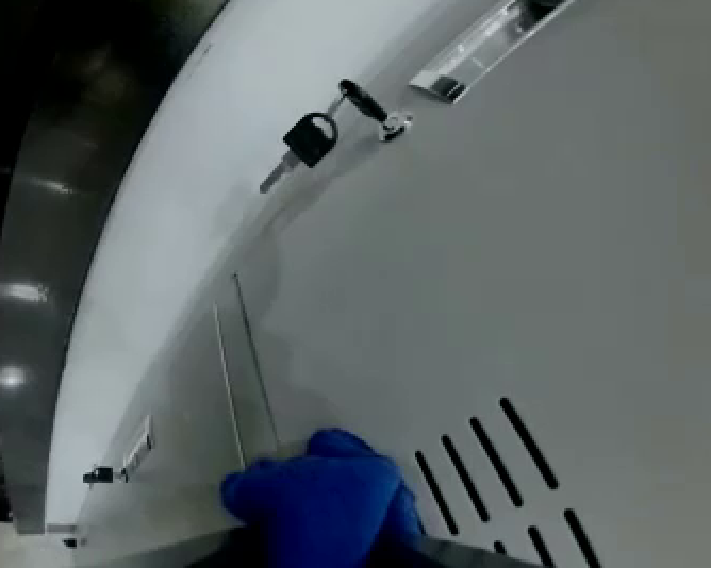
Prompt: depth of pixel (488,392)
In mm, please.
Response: 88 mm.

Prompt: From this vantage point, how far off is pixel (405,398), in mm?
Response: 104 mm.

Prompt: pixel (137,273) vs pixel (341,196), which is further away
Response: Pixel (137,273).

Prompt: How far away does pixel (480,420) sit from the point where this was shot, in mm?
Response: 86 mm.

